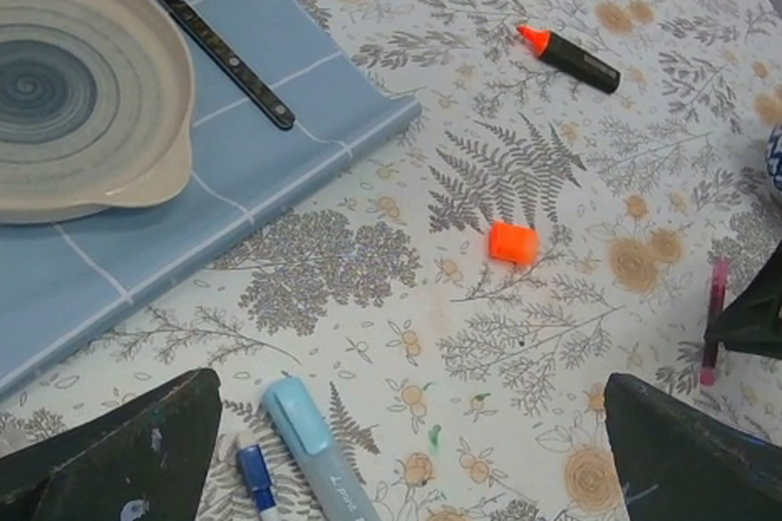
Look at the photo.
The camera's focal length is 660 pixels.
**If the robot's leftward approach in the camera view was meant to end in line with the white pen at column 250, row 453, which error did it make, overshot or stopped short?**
stopped short

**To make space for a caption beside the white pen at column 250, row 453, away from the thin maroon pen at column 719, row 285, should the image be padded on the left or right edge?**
left

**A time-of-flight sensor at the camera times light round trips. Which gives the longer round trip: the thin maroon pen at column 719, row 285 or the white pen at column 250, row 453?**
the thin maroon pen

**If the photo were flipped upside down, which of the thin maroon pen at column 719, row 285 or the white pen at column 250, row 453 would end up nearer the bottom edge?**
the thin maroon pen

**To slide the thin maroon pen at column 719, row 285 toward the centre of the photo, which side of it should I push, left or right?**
right

